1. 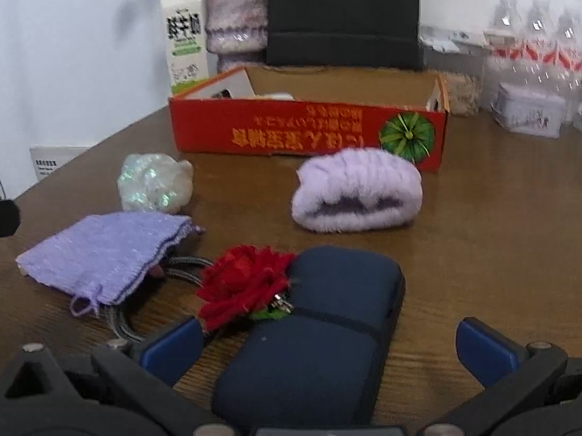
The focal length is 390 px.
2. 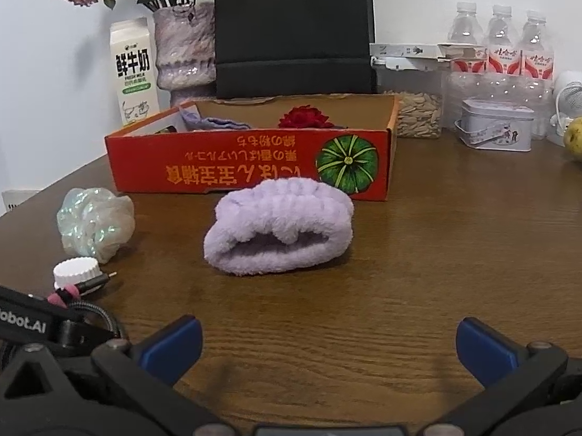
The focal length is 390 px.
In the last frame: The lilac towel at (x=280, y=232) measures 0.064 m across.
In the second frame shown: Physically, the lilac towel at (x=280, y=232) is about 0.096 m in length.
